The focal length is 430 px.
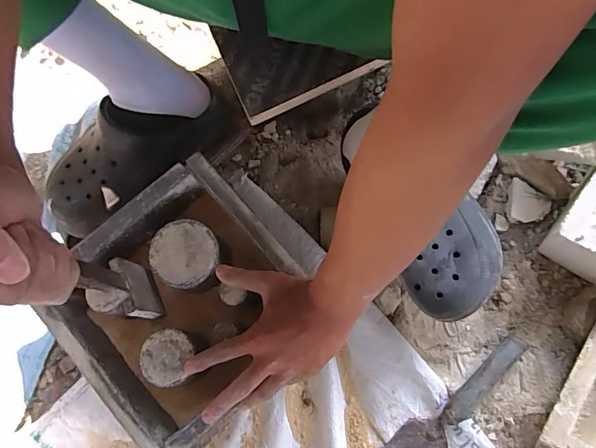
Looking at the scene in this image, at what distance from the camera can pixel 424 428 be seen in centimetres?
49.7

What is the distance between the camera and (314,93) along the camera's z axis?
50.3 cm

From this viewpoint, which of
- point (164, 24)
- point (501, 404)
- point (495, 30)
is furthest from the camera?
point (164, 24)

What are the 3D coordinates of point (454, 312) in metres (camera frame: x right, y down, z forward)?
(0.168, 0.095, 0.445)

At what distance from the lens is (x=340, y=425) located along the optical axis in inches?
20.14

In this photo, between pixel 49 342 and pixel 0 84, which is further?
pixel 49 342

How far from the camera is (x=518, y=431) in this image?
487mm

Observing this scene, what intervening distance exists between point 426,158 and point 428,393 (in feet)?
1.322

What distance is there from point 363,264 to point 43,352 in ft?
1.601

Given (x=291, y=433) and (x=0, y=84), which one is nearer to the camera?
(x=0, y=84)

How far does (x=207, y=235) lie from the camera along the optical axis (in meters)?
0.476

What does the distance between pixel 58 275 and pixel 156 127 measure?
310 mm

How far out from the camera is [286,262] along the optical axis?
456mm

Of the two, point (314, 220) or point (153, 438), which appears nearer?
point (153, 438)

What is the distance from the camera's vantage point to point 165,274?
0.469m

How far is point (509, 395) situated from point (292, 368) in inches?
11.13

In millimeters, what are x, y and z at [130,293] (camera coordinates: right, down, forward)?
(-156, 66, 414)

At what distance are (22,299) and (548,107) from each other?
0.306 meters

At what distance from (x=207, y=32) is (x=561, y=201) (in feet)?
1.873

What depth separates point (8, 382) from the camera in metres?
0.584

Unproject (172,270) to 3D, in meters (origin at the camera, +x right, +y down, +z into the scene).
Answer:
(-0.132, 0.051, 0.468)

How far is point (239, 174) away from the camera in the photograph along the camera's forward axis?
597 millimetres

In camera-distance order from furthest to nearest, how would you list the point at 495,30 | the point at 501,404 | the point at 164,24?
the point at 164,24 > the point at 501,404 > the point at 495,30
